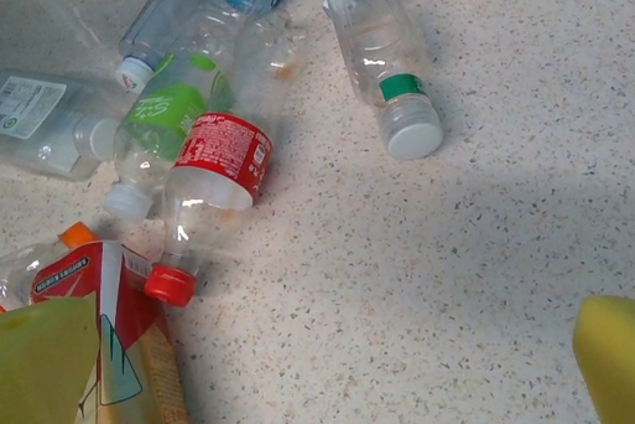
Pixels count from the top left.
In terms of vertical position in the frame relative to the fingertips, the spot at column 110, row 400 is further down.
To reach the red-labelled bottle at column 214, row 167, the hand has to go left.
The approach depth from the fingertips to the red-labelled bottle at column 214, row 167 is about 213 millimeters.
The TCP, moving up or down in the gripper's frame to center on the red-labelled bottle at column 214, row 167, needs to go 86 millimeters down.
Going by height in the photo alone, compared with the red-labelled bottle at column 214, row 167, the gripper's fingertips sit lower.
